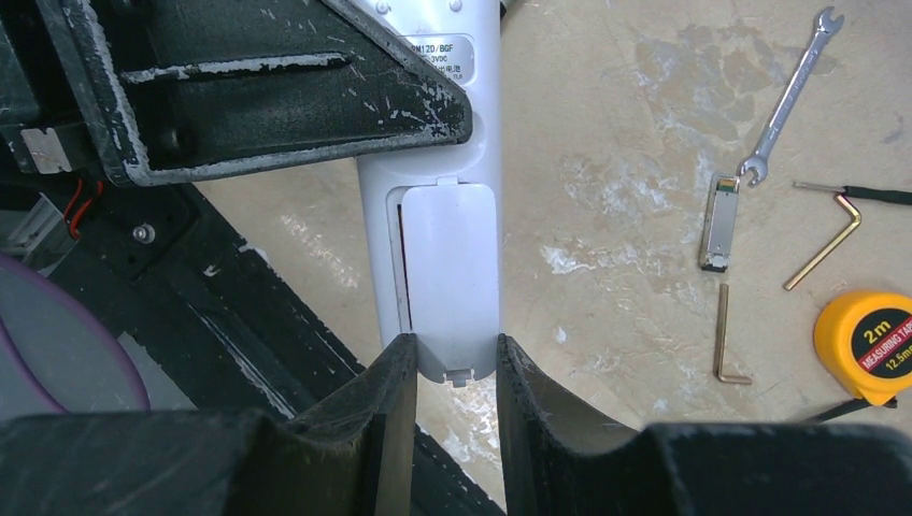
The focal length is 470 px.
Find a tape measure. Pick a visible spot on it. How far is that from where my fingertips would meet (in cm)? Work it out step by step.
Where the fingertips would meet: at (458, 347), depth ≈ 14.8 cm
Tape measure: at (863, 330), depth ≈ 26.1 cm
Ahead = object depth - fingertip depth = 26.1 - 14.8 = 11.3 cm
Right of the fingertips ≈ 22.7 cm
Down from the fingertips ≈ 1.1 cm
Straight-line distance = √(ahead² + right² + down²) = √(11.3² + 22.7² + 1.1²) = 25.4 cm
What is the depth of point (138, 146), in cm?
10.2
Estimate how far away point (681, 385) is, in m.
0.29
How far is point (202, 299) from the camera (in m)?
0.32
